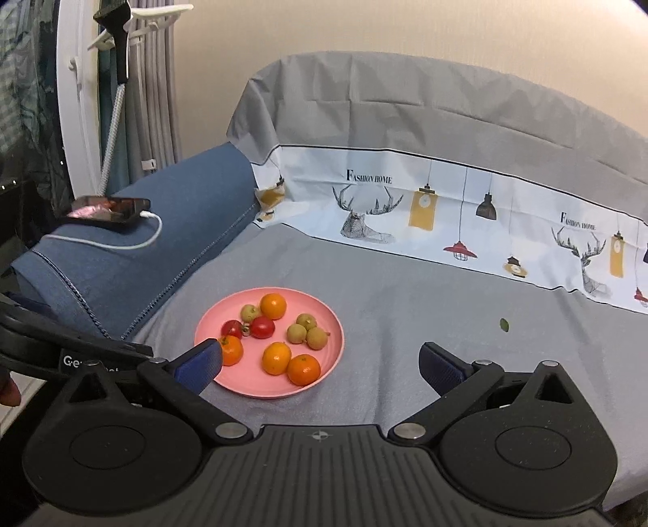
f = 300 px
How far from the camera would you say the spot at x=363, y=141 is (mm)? ~706 millimeters
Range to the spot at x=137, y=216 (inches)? ~14.4 inches
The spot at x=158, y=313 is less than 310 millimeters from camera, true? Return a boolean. False
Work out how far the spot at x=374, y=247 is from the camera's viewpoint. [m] ~0.641 meters
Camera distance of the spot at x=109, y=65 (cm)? ~61.5 centimeters
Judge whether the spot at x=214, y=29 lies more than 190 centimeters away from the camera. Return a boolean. False
